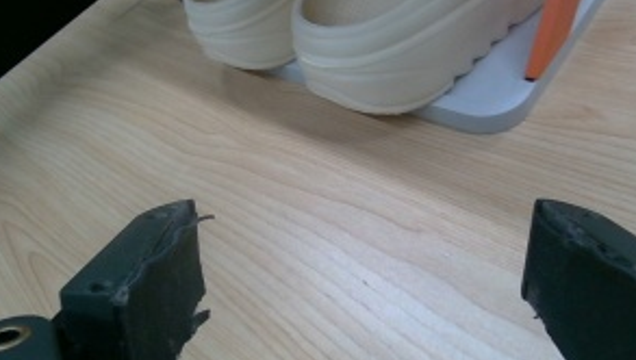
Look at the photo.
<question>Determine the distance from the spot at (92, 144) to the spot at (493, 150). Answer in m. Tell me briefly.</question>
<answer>Looks like 0.280 meters.</answer>
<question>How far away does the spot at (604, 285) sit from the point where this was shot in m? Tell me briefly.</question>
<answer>0.075 meters from the camera.</answer>
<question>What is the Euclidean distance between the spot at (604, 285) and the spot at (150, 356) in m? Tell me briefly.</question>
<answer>Just about 0.074 meters.</answer>
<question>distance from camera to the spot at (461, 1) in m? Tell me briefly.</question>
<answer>Roughly 0.223 meters.</answer>
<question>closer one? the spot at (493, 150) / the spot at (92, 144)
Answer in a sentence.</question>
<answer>The spot at (493, 150) is closer to the camera.</answer>
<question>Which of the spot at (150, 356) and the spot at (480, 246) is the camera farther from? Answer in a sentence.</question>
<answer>That's the spot at (480, 246).</answer>
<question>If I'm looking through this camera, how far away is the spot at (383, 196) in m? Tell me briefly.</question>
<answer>About 0.234 meters.</answer>
